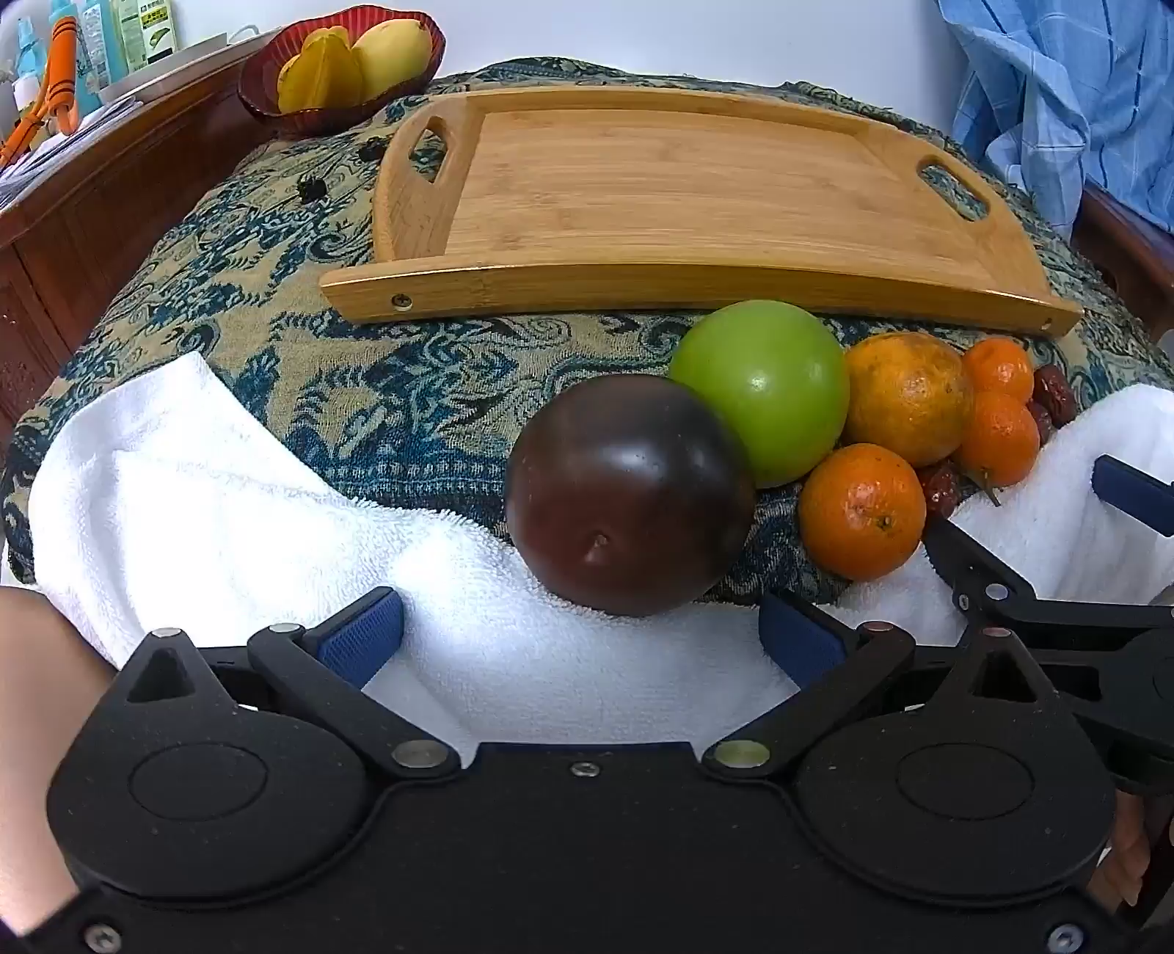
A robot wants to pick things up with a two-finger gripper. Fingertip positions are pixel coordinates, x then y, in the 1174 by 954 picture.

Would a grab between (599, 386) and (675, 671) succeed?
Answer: Yes

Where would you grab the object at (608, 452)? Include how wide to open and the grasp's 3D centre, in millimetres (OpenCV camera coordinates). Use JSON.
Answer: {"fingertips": [[555, 388], [566, 669]], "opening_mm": 84, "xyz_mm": [-6, 13, 144]}

